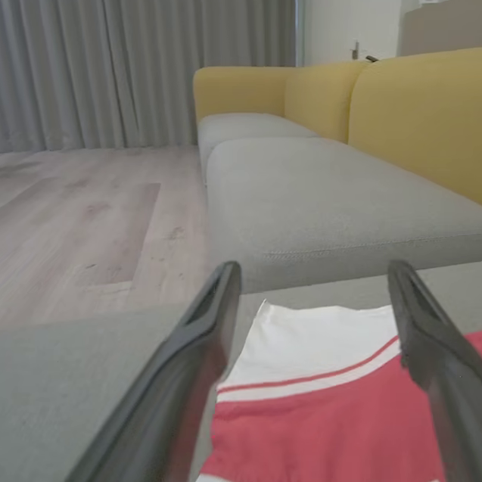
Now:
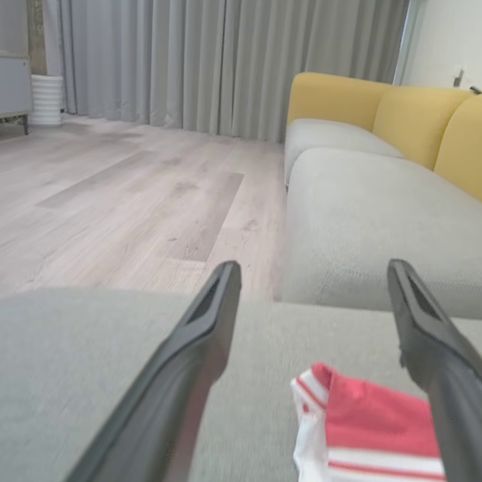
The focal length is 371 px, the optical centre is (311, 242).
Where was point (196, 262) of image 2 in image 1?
[121, 284]
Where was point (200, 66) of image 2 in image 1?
[90, 78]
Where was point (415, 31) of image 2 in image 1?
[307, 11]
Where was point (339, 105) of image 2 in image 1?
[246, 96]
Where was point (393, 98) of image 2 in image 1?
[297, 80]
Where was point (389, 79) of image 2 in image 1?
[291, 62]
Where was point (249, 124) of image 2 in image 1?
[157, 131]
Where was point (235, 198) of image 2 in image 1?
[155, 209]
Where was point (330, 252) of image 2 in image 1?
[248, 240]
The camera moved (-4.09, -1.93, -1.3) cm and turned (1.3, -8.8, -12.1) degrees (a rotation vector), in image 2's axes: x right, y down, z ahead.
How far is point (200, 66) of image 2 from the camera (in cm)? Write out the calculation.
In image 1: (90, 78)
Lens distortion: too large to triangulate
Estimated depth ≈ 327.9 cm
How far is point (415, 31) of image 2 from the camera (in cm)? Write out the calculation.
In image 1: (307, 11)
Lens distortion: small
With the camera's turn undone = (307, 11) rotated by (-1.3, 8.8, 12.1) degrees = (412, 28)
Disparity in x = 412 - 415 = -3 px, too small to triangulate
Estimated depth ≈ 299.4 cm
